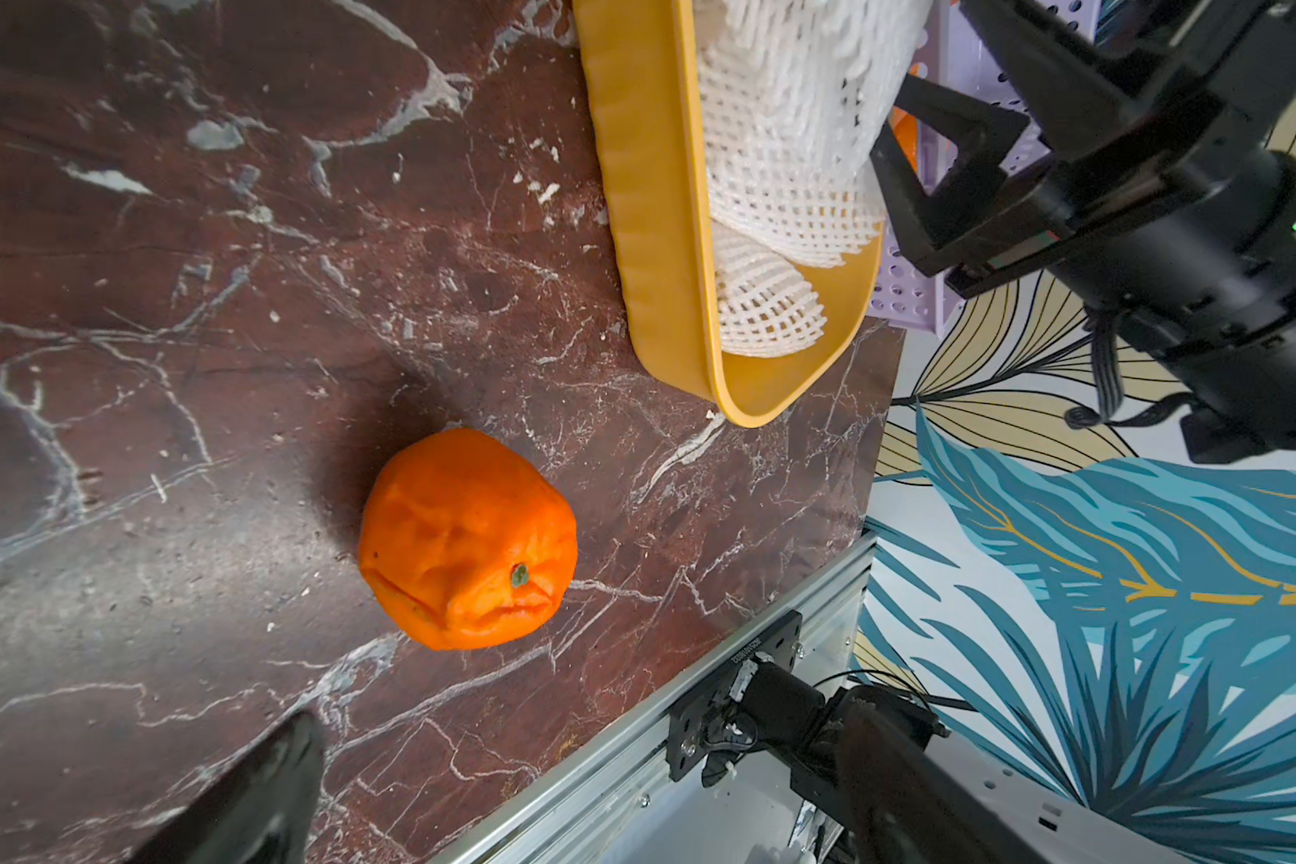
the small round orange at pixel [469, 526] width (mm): 75
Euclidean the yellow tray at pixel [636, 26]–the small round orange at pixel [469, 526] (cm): 16.8
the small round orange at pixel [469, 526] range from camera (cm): 16.7
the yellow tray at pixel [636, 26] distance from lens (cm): 17.9
